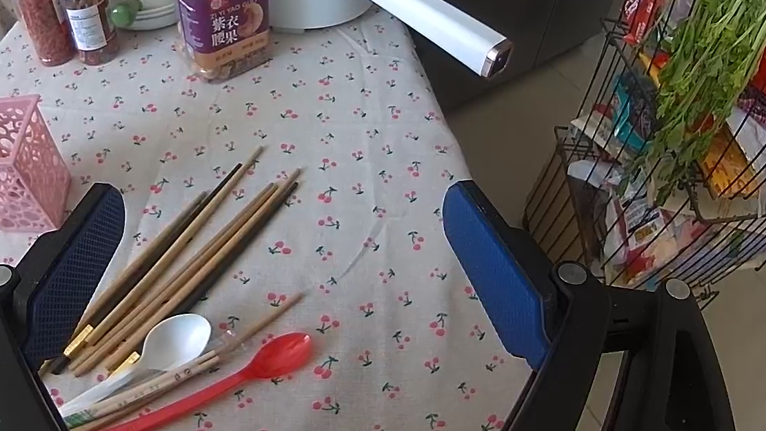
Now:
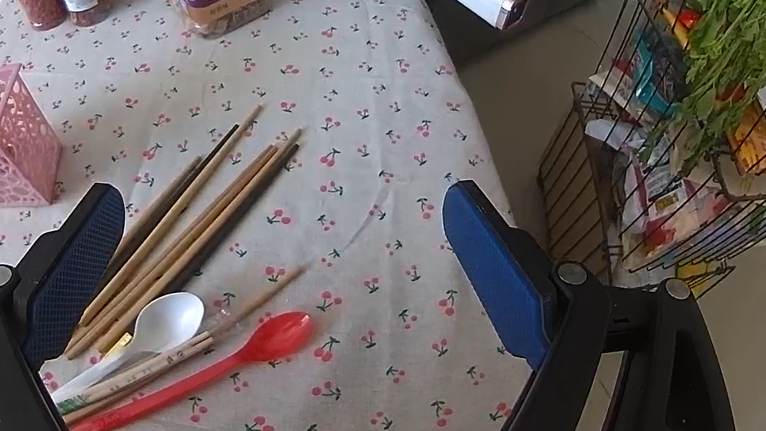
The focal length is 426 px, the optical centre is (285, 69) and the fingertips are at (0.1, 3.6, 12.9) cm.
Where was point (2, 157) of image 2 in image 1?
[19, 181]
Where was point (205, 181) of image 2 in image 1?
[210, 214]
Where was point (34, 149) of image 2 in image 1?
[47, 178]
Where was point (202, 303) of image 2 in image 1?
[208, 323]
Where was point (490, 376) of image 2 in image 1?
[480, 391]
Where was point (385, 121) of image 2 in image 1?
[378, 162]
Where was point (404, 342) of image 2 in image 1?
[398, 361]
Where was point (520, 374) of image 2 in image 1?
[514, 383]
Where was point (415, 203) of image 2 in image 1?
[406, 236]
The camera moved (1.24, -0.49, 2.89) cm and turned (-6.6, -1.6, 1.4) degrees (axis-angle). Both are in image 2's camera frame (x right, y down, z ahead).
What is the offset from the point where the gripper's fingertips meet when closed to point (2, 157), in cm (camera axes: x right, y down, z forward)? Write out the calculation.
In image 1: (19, 181)
Lens distortion: too large to triangulate
Depth ≈ 25.5 cm
Right of the camera ≈ -20.6 cm
Down from the camera ≈ 6.4 cm
From the fingertips = (right, down, depth) - fingertips = (-20.6, 6.4, 25.5) - (0.1, 3.6, 12.9) = (-20.7, 2.8, 12.6) cm
Would the fingertips close on that exact spot? no
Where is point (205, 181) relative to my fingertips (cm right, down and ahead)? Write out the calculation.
In image 1: (210, 214)
Lens distortion: small
Corrected for the turn = (210, 214) rotated by (6.6, 1.6, -1.4) degrees = (227, 162)
Parallax in x = 227 - 205 = 22 px
Pixels from centre = 227 - 285 = -58 px
Depth = (focal length · move right - pixels from centre · move ahead) / parallax = (426 · 1.24 - (-58) · 2.89) / 22 = (528.24 - (-167.62)) / 22 = 695.86 / 22 = 31.6 cm
Right of the camera ≈ -6.2 cm
Down from the camera ≈ 8.6 cm
From the fingertips = (right, down, depth) - fingertips = (-6.2, 8.6, 31.6) - (0.1, 3.6, 12.9) = (-6.3, 5.0, 18.7) cm
Would the fingertips close on that exact spot? no
